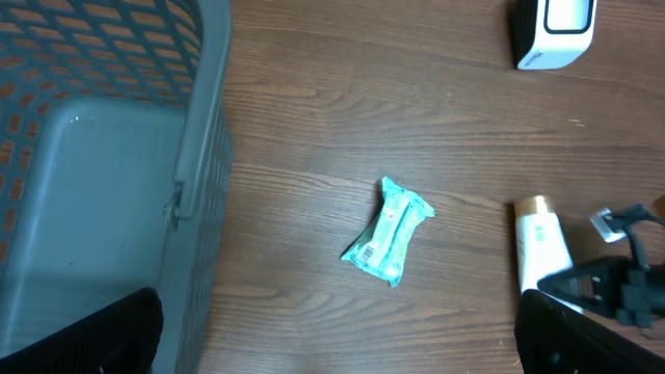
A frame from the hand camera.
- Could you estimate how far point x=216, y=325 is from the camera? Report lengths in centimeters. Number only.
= 43.8
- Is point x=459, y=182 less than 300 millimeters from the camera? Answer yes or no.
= no
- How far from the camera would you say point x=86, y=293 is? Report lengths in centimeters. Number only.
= 42.1
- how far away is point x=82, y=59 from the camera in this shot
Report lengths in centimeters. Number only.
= 34.3
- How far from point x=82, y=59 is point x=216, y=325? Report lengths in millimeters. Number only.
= 342
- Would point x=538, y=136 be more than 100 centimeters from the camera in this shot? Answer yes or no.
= no
